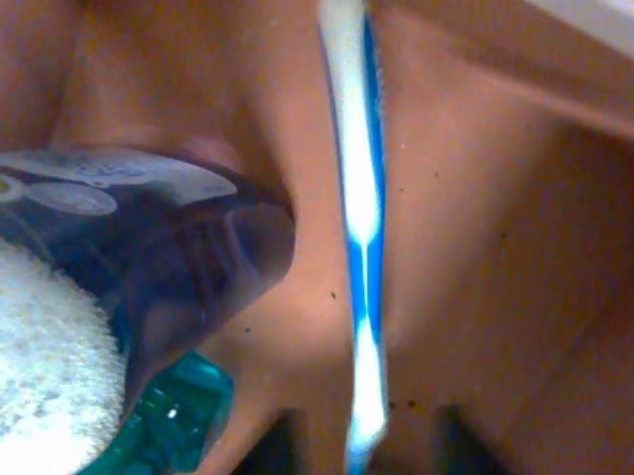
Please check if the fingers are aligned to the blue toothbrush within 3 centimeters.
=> no
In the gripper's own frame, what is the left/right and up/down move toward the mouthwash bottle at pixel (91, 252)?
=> Approximately 4.5 centimeters to the left and 4.0 centimeters up.
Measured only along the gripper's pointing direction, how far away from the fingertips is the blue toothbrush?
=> 7.9 centimeters more.
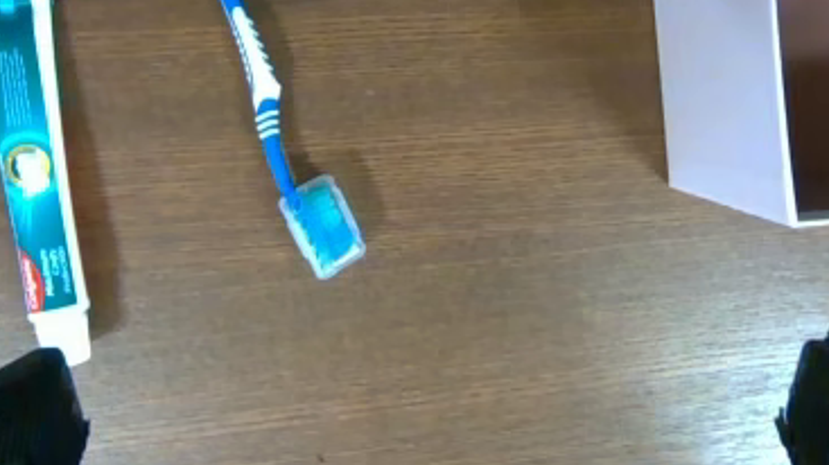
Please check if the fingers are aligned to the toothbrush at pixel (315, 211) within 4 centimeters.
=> no
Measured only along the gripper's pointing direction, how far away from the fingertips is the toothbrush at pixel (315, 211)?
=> 17.5 centimeters more.
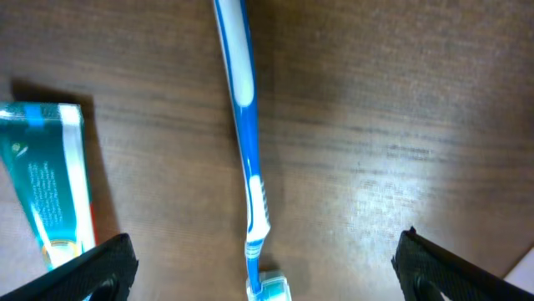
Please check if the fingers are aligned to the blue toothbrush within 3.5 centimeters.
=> no
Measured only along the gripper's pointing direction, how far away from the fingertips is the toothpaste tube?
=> 2.7 centimeters more.
